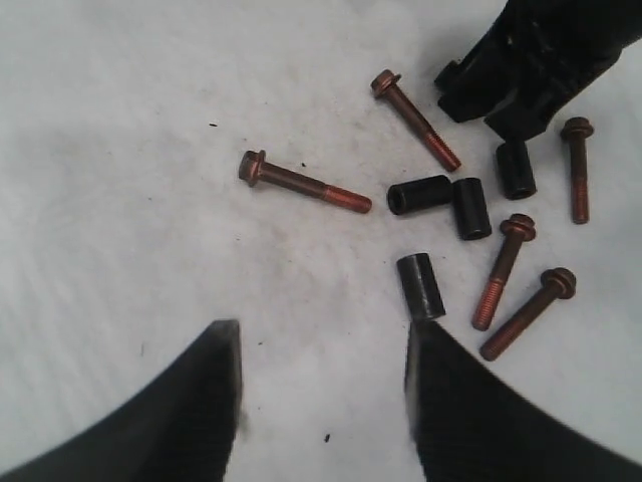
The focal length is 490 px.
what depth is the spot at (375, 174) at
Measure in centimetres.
29.4

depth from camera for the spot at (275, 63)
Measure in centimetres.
30.1

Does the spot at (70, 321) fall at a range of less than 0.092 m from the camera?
no

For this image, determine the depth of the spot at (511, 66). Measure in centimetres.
27.4

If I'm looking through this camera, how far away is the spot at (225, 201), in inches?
10.2

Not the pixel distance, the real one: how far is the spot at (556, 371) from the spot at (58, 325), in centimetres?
26.2

